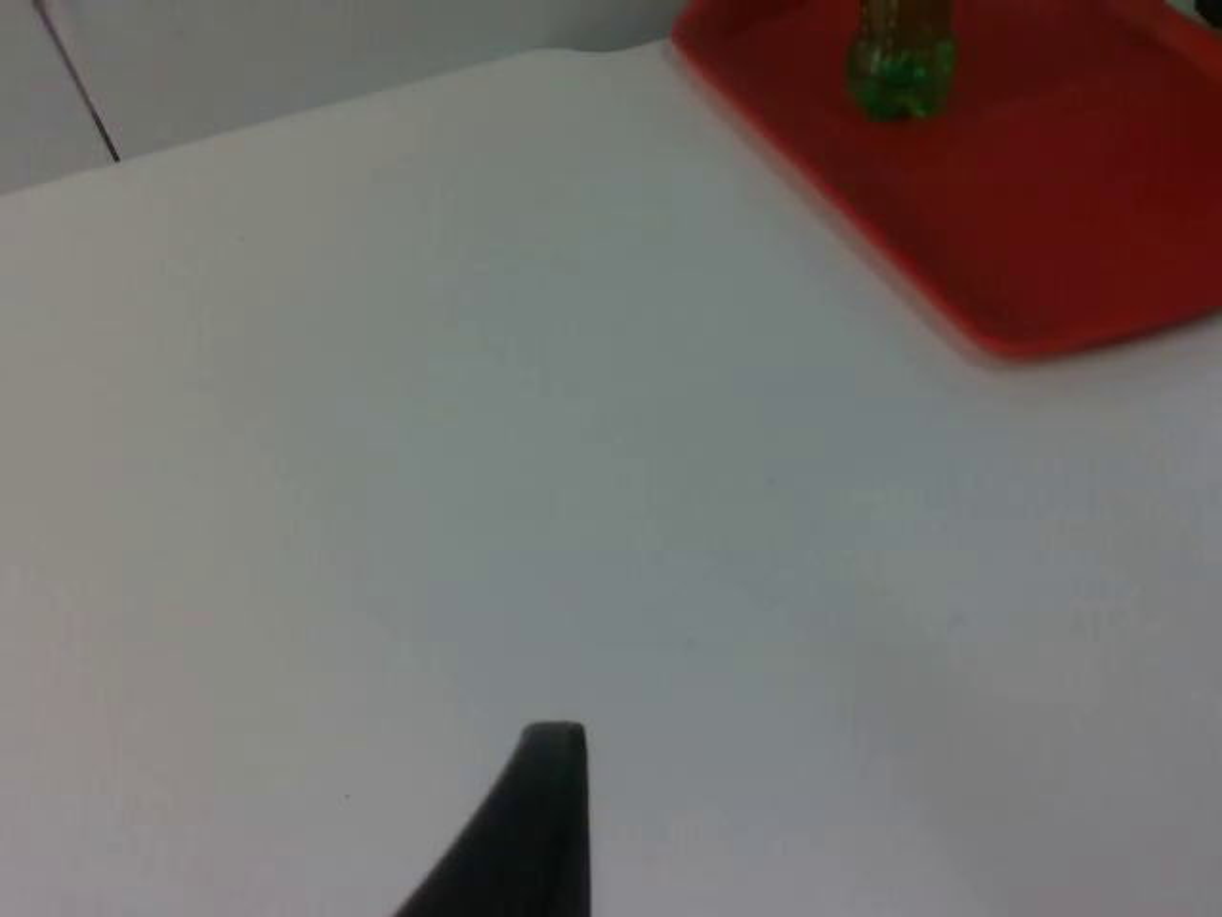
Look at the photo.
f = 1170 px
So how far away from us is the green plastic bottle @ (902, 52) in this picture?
0.627 meters
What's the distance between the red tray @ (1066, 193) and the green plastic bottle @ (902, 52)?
0.115 meters
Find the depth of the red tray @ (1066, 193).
0.601 meters
